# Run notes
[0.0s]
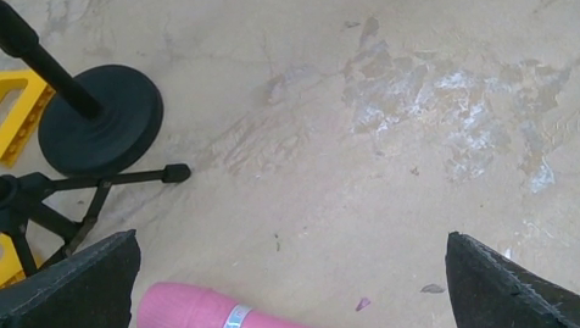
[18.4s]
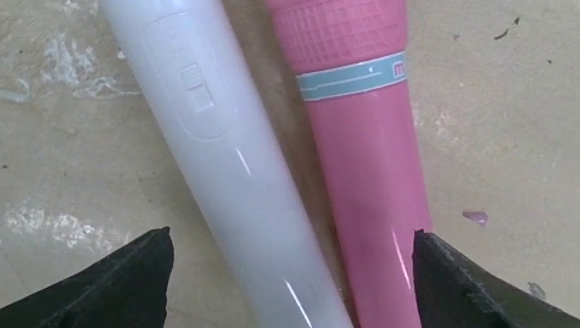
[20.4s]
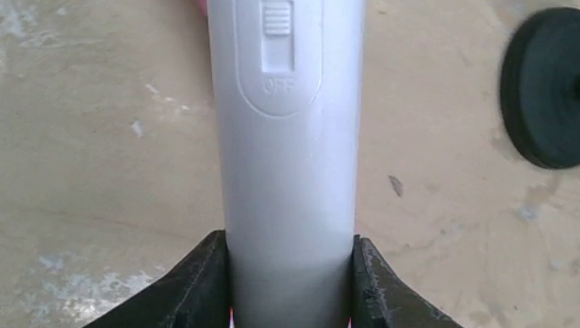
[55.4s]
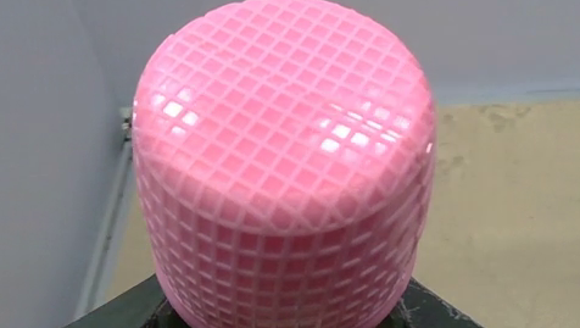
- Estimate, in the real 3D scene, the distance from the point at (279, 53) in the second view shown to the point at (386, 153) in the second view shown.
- It's about 57 millimeters.
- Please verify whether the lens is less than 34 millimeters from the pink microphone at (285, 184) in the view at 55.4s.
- no
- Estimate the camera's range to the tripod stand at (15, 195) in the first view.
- 330 millimeters, roughly.
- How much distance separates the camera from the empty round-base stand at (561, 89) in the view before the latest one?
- Estimated at 331 millimeters.
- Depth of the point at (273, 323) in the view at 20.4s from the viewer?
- The camera is 126 millimeters from the point at (273, 323) in the view at 20.4s.
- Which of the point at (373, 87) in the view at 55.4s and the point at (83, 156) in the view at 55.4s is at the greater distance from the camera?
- The point at (83, 156) in the view at 55.4s is the more distant one.
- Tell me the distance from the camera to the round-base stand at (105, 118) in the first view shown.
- The camera is 448 millimeters from the round-base stand at (105, 118) in the first view shown.
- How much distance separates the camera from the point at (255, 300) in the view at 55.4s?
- It's about 75 millimeters away.
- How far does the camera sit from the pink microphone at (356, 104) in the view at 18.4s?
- It's about 162 millimeters away.
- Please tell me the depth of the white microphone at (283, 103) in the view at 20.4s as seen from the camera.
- Approximately 105 millimeters.
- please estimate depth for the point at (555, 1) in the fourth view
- That's 667 millimeters.
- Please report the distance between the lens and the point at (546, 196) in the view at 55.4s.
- I'd estimate 651 millimeters.
